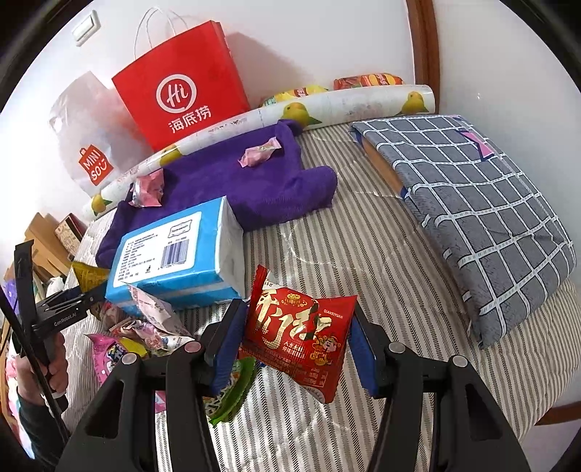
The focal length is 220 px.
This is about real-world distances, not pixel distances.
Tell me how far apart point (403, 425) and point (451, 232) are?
0.166m

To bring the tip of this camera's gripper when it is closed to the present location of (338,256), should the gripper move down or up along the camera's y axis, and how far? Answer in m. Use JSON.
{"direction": "up", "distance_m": 0.028}

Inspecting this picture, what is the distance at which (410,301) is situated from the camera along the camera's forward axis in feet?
0.553

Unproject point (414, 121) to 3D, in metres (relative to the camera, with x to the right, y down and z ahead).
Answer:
(0.192, -0.203, 0.283)

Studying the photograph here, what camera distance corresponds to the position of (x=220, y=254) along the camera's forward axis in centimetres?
17.1

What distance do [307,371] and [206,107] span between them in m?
0.449

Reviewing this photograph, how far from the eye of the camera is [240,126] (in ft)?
1.140

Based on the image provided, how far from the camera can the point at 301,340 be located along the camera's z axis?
97mm

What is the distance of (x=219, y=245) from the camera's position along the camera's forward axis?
174mm

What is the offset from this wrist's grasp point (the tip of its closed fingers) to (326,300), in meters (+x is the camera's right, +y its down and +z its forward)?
(0.015, -0.010, -0.019)

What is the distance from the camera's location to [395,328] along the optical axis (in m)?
0.159

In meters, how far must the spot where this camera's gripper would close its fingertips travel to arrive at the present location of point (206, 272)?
0.079

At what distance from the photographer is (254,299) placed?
11.2 cm

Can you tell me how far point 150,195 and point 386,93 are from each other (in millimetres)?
469

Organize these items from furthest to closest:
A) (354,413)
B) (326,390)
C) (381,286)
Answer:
(381,286) > (354,413) > (326,390)

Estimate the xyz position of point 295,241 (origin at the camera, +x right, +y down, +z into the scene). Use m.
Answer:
(0.000, -0.006, 0.234)

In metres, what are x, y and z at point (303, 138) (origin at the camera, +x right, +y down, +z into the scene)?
(0.015, -0.197, 0.370)

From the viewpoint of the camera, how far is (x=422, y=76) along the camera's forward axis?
0.395 metres

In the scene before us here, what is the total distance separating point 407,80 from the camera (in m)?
0.429

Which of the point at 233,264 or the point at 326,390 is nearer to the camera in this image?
the point at 326,390

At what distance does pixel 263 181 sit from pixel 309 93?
0.268 metres

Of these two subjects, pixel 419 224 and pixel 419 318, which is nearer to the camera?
pixel 419 318

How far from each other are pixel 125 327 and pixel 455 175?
414mm

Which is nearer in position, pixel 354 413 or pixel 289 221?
pixel 354 413

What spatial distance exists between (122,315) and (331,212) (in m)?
0.281

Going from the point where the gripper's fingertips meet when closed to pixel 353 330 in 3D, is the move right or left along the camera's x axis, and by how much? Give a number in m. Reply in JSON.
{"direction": "right", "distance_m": 0.027}

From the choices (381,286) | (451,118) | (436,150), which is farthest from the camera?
(451,118)
